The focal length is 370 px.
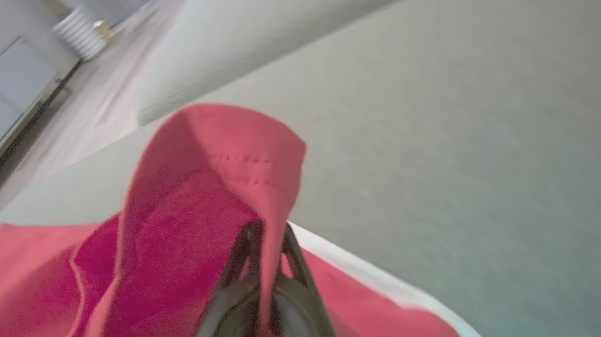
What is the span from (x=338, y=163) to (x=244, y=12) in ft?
1.49

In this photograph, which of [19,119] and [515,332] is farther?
[19,119]

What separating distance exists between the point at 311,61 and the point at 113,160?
0.787 feet

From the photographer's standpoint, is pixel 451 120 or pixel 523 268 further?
pixel 451 120

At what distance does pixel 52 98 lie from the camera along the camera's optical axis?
2.90m

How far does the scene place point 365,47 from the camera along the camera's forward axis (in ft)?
0.96

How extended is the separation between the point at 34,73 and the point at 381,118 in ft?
9.84

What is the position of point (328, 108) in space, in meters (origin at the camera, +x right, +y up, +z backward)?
(0.018, 0.039, -0.253)

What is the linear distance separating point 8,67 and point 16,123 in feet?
1.30

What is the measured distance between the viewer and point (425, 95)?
0.22 meters

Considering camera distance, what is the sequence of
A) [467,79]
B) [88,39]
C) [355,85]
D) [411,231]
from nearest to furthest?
[411,231] → [467,79] → [355,85] → [88,39]

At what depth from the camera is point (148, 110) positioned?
2.021ft

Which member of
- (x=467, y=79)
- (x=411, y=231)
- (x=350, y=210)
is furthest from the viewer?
(x=467, y=79)

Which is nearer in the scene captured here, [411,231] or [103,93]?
[411,231]

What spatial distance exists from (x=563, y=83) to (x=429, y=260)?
10.6 cm

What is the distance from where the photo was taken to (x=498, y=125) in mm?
181

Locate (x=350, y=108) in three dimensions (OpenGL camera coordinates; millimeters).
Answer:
(31, 38, -242)

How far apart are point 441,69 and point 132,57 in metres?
2.64

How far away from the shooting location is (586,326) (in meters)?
0.12

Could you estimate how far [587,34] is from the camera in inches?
7.80

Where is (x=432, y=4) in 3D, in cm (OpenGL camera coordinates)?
(9.7, 12.1, -29.4)

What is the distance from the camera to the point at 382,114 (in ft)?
0.73

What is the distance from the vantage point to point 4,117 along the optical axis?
2165mm
